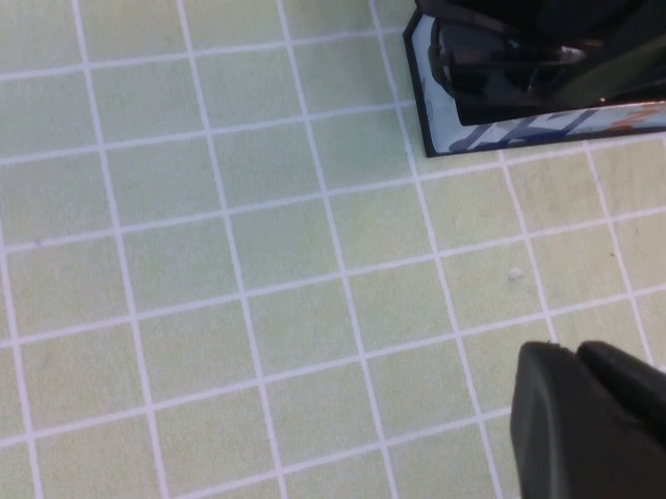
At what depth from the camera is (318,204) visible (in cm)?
30.0

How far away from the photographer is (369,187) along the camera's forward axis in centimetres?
30.6

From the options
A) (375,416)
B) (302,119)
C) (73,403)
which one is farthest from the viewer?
(302,119)

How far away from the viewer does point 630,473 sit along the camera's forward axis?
7.2 cm

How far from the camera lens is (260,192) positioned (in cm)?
29.6

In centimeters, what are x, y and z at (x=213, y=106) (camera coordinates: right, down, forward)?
(-5.5, -7.3, 30.0)

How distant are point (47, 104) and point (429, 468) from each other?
238mm

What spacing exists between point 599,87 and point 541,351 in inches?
9.15

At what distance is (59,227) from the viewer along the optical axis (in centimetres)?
27.7

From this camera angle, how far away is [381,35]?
324mm

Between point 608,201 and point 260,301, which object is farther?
point 608,201

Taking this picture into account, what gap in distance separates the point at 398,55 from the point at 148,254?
16.0 centimetres

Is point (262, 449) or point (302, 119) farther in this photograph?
point (302, 119)

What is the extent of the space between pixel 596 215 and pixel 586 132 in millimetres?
44

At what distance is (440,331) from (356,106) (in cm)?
11.8

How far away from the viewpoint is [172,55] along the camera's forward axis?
30.2 centimetres

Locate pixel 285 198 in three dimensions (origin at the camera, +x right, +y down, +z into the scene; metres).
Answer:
(-0.021, -0.029, 0.298)

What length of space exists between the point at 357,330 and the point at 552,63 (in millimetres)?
154

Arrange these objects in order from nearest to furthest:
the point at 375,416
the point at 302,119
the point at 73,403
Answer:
the point at 73,403, the point at 375,416, the point at 302,119

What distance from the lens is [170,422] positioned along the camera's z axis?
26.9 centimetres

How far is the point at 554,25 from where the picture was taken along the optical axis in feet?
0.974

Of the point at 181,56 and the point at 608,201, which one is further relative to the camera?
the point at 608,201

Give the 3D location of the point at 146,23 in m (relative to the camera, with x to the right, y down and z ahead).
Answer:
(-0.087, -0.113, 0.303)
